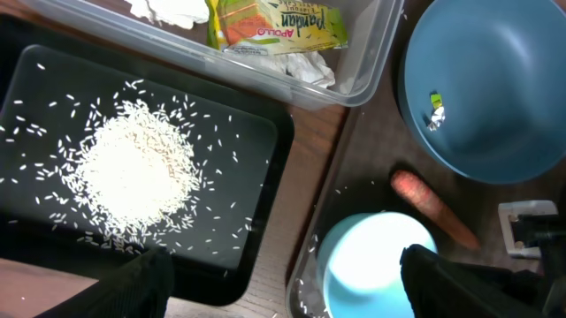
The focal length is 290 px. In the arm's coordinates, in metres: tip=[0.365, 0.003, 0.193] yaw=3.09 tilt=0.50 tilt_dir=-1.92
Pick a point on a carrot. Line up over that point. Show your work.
Carrot: pixel (409, 186)
Spot straight below the gripper: (252, 196)
Offset right in the picture ≈ 0.157 m
Offset up in the picture ≈ 0.012 m
Picture right, in the arm's axes = (cos(yaw), sin(yaw)) = (cos(3.09), sin(3.09)) = (-0.999, 0.052)
Picture up, in the arm's axes = (-sin(yaw), cos(yaw)) = (-0.052, -0.999)
Move = offset right × picture right + offset up × picture up = 0.157 × (-0.999, 0.052) + 0.012 × (-0.052, -0.999) = (-0.157, -0.004) m
Goal = tip + move = (0.365, 0.003) + (-0.157, -0.004) = (0.208, -0.001) m
Distance to move = √((-0.157)² + (-0.004)²) = 0.157 m
Lined up before the move (within 0.02 m)? 0.157 ≥ 0.02, so no
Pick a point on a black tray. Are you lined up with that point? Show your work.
Black tray: pixel (87, 71)
Spot straight below the gripper: (252, 196)
Offset right in the picture ≈ -0.157 m
Offset up in the picture ≈ 0.118 m
Picture right, in the arm's axes = (cos(yaw), sin(yaw)) = (cos(3.09), sin(3.09)) = (-0.999, 0.052)
Picture up, in the arm's axes = (-sin(yaw), cos(yaw)) = (-0.052, -0.999)
Move = offset right × picture right + offset up × picture up = -0.157 × (-0.999, 0.052) + 0.118 × (-0.052, -0.999) = (0.151, -0.126) m
Goal = tip + move = (0.365, 0.003) + (0.151, -0.126) = (0.516, -0.123) m
Distance to move = √(0.151² + (-0.126)²) = 0.197 m
Lined up (within 0.02 m)? 0.197 ≥ 0.02, so no
